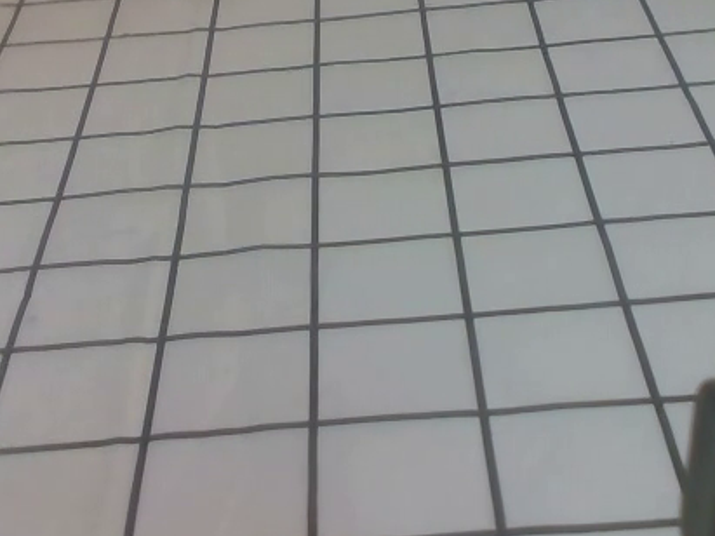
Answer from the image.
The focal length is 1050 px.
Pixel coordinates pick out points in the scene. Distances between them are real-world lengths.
**how far apart the spot at pixel [517, 383] and the spot at pixel [199, 470]**
9.4 cm

**What's the as-the-crow-flies distance from the spot at pixel [421, 190] to the spot at pixel [291, 143]?**
6.0 cm

**What's the depth to the spot at pixel [467, 232]?**
35.8 cm

**depth of the spot at pixel [103, 180]**
40.0 cm

**Can you tell how far the spot at pixel [291, 143] is from the camera?**
40.7 cm

**Which is further into the scene, the spot at pixel [421, 190] or the spot at pixel [199, 470]?**
the spot at pixel [421, 190]

